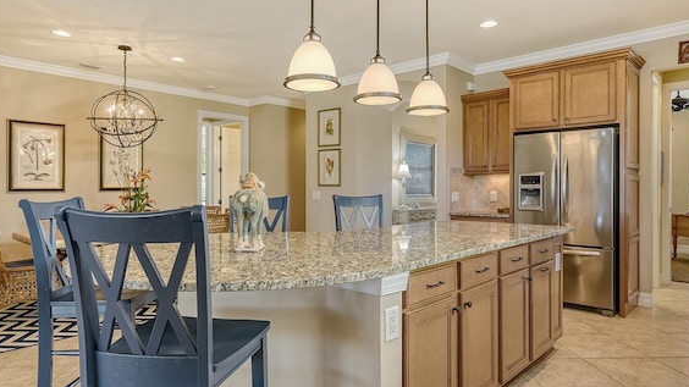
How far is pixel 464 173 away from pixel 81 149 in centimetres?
488

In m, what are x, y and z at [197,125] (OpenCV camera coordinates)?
(-2.31, -1.07, 6.42)

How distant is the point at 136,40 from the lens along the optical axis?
410cm

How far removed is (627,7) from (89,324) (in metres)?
4.28

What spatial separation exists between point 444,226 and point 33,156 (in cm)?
483

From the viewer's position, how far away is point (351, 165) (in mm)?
5515

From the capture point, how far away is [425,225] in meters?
3.13

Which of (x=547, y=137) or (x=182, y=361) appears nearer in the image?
(x=182, y=361)

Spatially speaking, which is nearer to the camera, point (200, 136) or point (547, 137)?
point (547, 137)

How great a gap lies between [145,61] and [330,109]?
236 centimetres

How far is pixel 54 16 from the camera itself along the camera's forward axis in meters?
3.47

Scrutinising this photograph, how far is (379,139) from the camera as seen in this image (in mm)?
5371

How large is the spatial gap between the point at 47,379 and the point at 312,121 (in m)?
4.78

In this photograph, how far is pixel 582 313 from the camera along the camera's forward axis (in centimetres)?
400

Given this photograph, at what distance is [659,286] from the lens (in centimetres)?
495

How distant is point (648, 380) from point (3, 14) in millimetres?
5495

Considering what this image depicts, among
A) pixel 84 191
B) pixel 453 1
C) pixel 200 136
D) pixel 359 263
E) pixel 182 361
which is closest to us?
pixel 182 361

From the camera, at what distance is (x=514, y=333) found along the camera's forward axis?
95.9 inches

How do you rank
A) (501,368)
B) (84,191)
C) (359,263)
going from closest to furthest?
(359,263) → (501,368) → (84,191)

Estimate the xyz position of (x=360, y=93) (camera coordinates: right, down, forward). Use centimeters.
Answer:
(10, -61, 253)

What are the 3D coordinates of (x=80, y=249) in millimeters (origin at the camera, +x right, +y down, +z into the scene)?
(-700, 148, 1082)

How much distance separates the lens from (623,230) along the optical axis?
3.80 m

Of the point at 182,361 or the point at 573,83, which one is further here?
the point at 573,83
